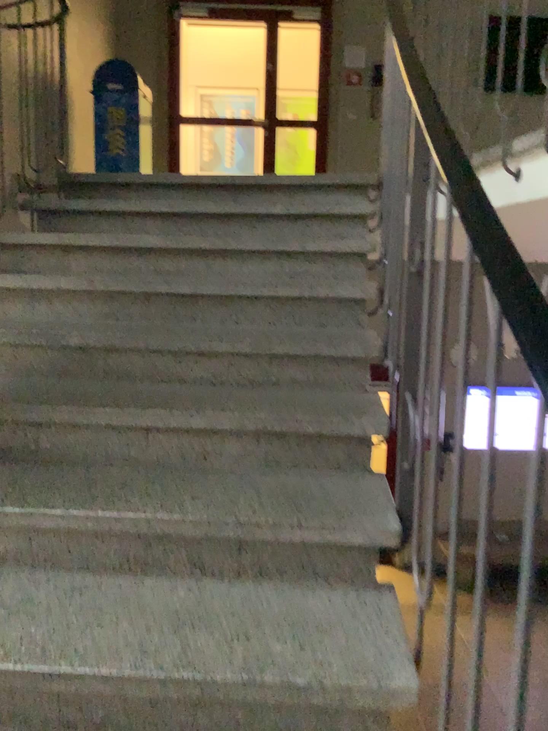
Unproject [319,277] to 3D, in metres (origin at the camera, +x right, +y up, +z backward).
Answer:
(0.18, 0.31, -2.36)

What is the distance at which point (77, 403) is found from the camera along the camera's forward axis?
183cm

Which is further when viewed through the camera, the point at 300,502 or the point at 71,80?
the point at 71,80

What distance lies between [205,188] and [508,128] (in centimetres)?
130

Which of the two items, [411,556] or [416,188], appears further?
[416,188]

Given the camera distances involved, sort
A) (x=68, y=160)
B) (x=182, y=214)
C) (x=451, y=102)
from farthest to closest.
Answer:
(x=68, y=160) → (x=182, y=214) → (x=451, y=102)

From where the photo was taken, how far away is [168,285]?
2322 mm

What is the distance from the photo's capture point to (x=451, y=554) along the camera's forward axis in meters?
0.97

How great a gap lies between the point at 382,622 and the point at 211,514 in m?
0.43

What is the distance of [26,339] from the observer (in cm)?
207

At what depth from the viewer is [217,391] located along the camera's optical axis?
183 cm

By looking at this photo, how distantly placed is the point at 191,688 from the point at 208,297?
148 centimetres

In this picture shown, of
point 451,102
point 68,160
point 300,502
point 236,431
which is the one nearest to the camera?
point 300,502

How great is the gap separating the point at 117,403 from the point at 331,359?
0.68 m

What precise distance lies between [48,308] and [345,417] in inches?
50.1

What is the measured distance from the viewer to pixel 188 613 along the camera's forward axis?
1.24m

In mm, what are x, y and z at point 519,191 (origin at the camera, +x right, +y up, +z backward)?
(845, 569, -2072)

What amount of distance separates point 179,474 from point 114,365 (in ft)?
1.73

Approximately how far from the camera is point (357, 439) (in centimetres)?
160

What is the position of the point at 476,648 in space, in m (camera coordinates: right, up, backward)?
(0.28, -0.40, -0.83)

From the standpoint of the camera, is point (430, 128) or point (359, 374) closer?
point (430, 128)

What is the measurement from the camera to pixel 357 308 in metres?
2.23

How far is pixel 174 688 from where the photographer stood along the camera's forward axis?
3.55 ft
